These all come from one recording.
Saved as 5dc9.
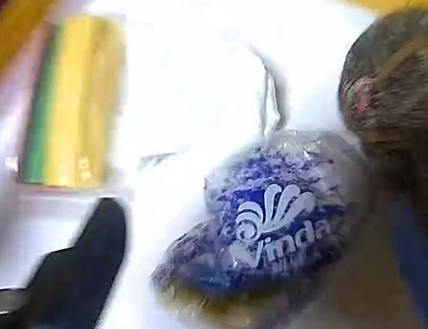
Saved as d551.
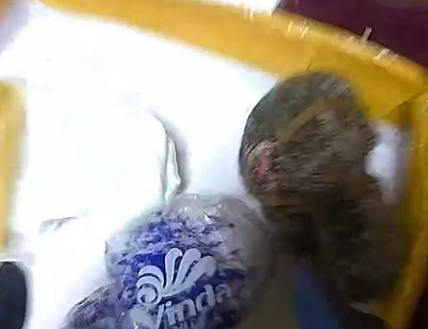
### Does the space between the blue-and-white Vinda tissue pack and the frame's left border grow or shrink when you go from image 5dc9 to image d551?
shrink

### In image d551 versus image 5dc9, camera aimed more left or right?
right

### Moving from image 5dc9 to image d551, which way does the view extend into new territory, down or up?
up

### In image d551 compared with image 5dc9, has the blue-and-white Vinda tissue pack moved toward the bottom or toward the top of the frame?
toward the bottom

